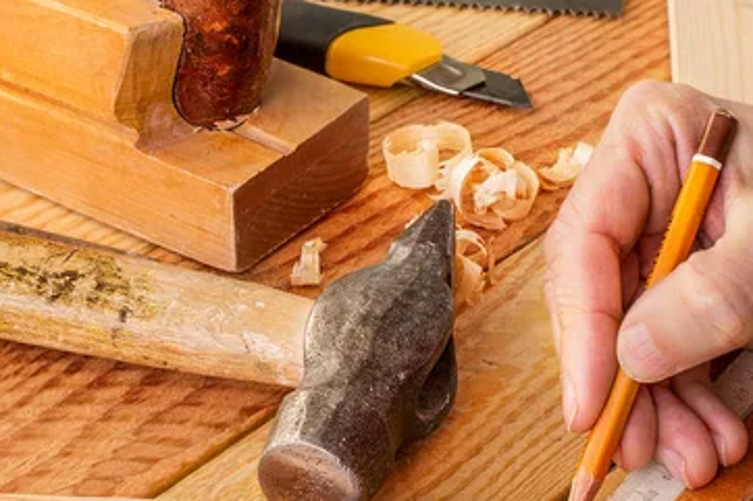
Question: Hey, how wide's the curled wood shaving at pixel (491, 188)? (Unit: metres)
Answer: 0.034 metres

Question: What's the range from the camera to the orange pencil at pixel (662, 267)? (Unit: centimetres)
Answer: 64.7 centimetres

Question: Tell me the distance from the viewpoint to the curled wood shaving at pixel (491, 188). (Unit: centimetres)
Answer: 74.8 centimetres

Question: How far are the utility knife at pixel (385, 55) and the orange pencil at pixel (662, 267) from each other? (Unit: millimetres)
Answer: 189 millimetres

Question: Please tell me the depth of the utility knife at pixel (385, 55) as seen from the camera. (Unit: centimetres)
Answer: 79.8 centimetres

